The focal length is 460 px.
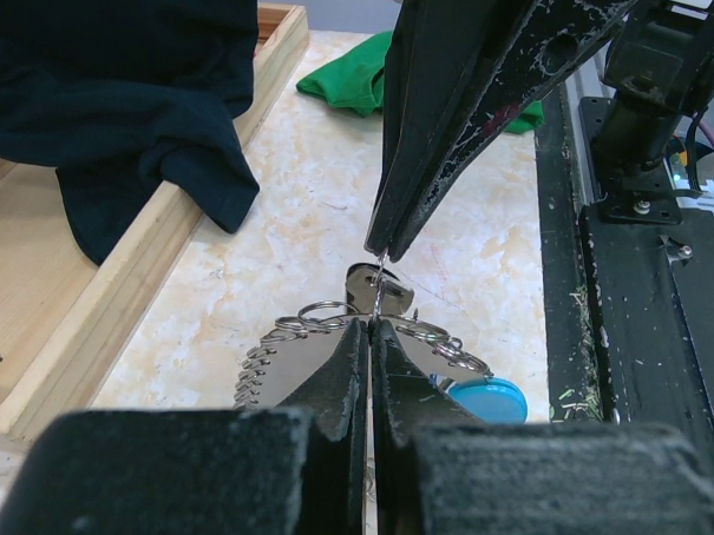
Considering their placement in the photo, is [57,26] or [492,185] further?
[492,185]

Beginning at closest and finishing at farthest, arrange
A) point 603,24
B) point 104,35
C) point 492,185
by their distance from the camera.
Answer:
point 603,24 → point 104,35 → point 492,185

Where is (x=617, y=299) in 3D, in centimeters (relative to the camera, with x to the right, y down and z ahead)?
(20.5, 2.5, 35.4)

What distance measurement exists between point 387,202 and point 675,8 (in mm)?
344

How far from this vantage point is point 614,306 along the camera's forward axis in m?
0.351

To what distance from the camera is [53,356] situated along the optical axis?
283 mm

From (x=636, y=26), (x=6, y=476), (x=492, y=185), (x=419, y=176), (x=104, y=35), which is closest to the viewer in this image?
(x=419, y=176)

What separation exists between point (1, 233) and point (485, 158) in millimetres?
459

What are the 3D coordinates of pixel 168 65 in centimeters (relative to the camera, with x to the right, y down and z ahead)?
(-17.3, -18.5, 42.6)

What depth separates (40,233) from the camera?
1.360 feet

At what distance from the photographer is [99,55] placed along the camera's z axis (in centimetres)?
39.2

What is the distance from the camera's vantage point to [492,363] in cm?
32.7

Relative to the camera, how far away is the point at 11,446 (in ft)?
0.896

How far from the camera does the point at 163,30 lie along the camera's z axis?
1.289 ft

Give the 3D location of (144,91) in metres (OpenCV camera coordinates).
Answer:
(-0.172, -0.143, 0.377)

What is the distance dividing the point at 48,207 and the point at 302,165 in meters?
0.241

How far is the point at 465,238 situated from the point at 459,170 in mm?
279

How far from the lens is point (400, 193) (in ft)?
0.452

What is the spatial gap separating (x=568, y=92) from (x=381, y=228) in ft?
1.660

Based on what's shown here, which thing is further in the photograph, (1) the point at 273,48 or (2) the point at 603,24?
(1) the point at 273,48

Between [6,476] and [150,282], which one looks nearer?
[6,476]

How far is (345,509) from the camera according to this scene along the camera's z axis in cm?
6.0

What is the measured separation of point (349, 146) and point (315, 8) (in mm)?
321
